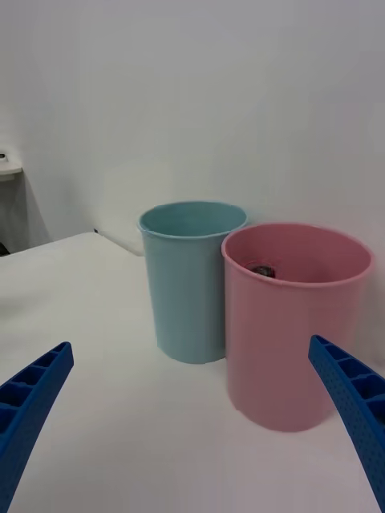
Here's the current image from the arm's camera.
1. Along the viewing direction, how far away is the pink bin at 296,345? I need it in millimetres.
Looks like 326 mm.
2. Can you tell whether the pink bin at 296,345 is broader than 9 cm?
Yes.
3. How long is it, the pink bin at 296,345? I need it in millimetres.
Around 265 mm, longest side.
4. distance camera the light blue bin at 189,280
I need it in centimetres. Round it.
Maybe 43 cm.
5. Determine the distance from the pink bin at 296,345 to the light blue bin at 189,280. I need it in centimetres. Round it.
I'd say 16 cm.
